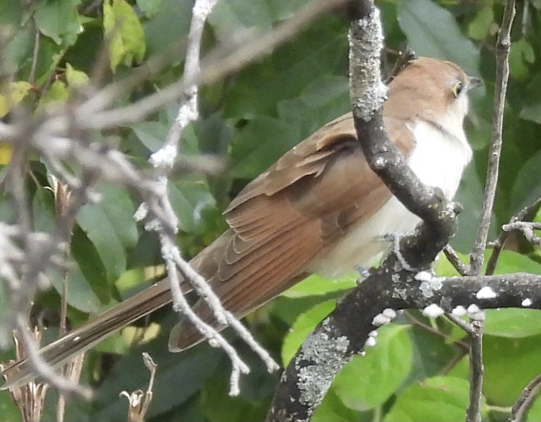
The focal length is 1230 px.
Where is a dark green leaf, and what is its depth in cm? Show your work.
Location: (110, 227)
Opposite edges: (105, 183), (115, 279)
Size in the image = √((115 − 105)² + (279 − 183)²) = 97 px
Physical size ≈ 5.0 cm
Distance = focal length × physical size / size in the image = 1230 × 5.0 / 97 = 63.4 cm
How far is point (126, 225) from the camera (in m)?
0.644
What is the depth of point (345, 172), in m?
0.695
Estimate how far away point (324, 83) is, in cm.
73.7
